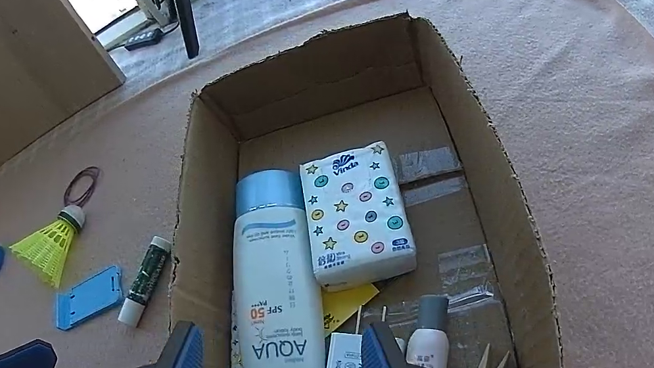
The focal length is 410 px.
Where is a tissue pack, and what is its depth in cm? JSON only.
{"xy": [358, 211], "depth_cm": 20.6}
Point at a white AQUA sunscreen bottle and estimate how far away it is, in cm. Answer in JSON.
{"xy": [273, 296], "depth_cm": 20.2}
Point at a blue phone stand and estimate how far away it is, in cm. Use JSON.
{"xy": [88, 296], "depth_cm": 30.4}
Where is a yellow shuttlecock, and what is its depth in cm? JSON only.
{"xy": [49, 247], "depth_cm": 31.5}
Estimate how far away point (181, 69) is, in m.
0.392
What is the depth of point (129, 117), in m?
0.402
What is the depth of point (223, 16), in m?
0.429
